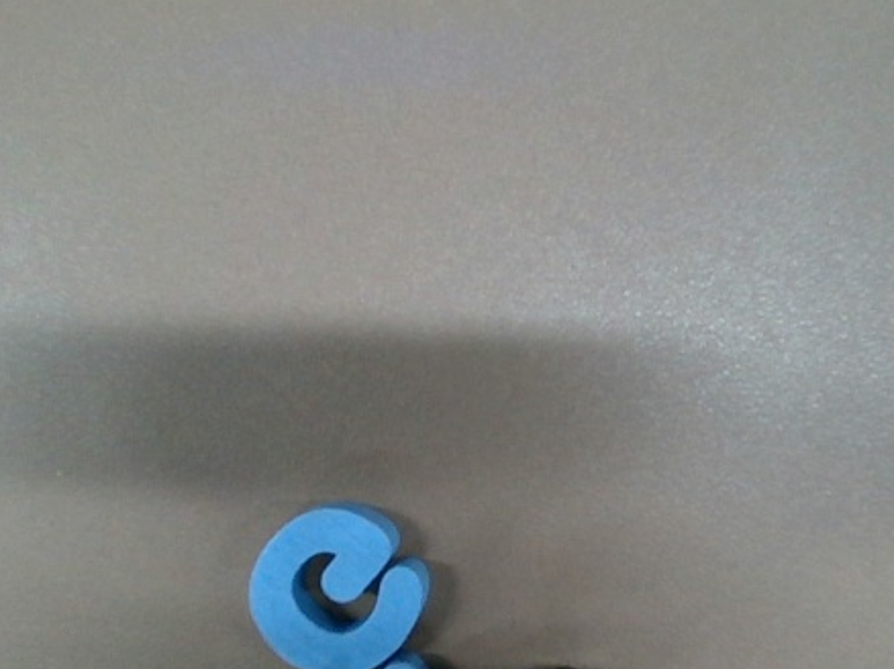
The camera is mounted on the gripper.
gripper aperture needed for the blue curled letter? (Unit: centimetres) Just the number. 3.2
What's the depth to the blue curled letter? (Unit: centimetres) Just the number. 14.8
